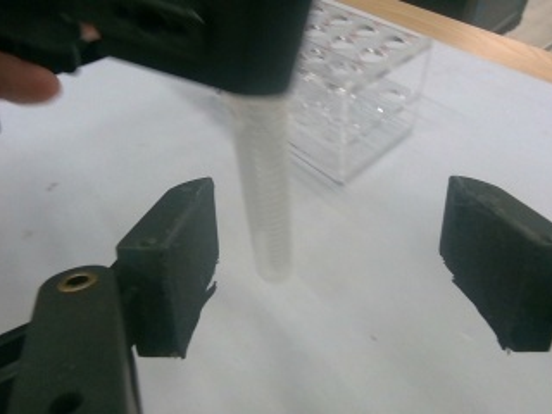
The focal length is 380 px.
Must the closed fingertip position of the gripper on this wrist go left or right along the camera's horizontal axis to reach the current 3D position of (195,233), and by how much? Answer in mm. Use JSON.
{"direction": "left", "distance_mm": 35}

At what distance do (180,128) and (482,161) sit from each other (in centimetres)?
22.8

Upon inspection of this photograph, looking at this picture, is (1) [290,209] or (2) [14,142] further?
(2) [14,142]

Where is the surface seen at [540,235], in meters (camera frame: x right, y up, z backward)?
(0.049, -0.005, -0.066)

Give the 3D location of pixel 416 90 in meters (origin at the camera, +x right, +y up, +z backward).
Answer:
(0.121, 0.100, -0.314)

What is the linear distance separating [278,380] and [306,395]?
0.014 meters

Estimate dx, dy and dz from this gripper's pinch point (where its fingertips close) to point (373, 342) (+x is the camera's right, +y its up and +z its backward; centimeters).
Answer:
(3.0, -5.9, -6.8)

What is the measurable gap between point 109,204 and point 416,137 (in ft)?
0.729

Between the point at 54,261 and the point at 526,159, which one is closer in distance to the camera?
the point at 54,261

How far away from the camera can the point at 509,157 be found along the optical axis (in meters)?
0.253

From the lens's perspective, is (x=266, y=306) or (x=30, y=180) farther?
(x=30, y=180)

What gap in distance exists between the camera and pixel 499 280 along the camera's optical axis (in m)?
0.074

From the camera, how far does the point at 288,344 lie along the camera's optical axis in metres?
0.183

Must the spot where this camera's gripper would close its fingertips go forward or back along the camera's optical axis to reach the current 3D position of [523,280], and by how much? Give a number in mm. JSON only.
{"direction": "back", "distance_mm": 44}

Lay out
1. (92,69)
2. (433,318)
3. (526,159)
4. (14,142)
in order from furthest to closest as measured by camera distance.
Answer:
(92,69) → (14,142) → (526,159) → (433,318)

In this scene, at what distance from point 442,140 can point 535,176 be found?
0.218 ft

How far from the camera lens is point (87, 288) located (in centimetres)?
6.9

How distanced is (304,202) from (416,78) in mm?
179

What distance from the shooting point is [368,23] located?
24.9cm

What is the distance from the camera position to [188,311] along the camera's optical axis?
83 millimetres

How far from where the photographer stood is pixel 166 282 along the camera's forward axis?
74 millimetres

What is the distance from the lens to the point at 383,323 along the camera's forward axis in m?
0.185

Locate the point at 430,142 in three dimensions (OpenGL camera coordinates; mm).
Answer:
(115, 48, -271)

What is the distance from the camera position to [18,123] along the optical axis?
32.4cm

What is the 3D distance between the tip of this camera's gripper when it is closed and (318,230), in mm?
116

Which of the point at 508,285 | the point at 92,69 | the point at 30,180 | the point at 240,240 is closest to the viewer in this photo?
the point at 508,285

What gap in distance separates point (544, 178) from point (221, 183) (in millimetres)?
218
